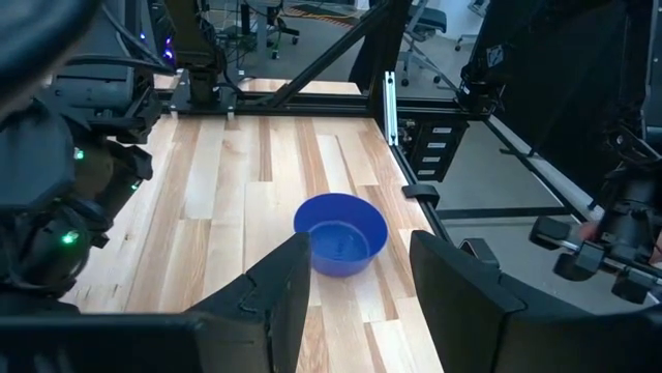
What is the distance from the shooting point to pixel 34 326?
34mm

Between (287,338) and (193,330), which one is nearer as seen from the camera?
(193,330)

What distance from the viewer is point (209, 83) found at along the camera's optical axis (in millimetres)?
652

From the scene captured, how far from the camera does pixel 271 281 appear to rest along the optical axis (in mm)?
70

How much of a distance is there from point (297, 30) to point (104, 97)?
403.4 centimetres

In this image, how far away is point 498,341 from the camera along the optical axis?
61 mm

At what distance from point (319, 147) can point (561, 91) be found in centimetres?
239.6

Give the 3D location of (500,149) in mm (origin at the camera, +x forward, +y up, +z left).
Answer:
(2629, 316, -1316)

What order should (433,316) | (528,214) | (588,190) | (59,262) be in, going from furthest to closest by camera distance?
(588,190), (528,214), (59,262), (433,316)

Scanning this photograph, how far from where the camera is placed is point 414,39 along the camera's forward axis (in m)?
3.50

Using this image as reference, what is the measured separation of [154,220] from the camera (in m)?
0.46

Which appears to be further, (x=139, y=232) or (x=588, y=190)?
(x=588, y=190)

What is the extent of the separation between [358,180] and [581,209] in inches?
88.51

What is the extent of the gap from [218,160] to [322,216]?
0.748 feet

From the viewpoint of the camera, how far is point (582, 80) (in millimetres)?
2140

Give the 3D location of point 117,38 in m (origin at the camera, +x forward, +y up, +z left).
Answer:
(0.283, 0.129, 0.185)

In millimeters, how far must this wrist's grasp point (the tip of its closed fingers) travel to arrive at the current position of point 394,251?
374

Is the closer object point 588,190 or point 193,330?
point 193,330

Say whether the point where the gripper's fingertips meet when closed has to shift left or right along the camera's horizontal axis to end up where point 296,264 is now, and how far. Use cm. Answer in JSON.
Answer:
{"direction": "left", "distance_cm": 1.9}

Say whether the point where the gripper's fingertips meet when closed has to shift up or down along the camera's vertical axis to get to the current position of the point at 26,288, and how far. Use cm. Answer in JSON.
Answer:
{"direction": "down", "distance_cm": 3.5}

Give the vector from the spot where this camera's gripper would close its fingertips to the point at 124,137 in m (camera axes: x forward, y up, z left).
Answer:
(0.171, 0.063, 0.186)

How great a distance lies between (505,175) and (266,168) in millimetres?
2205

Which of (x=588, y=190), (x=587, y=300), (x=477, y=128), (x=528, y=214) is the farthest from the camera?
(x=477, y=128)

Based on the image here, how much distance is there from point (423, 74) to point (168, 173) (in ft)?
11.96

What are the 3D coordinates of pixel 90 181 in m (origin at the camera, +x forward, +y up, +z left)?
(0.245, 0.006, 0.179)

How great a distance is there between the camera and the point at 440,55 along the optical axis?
4.21 m

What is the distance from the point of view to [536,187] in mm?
2288
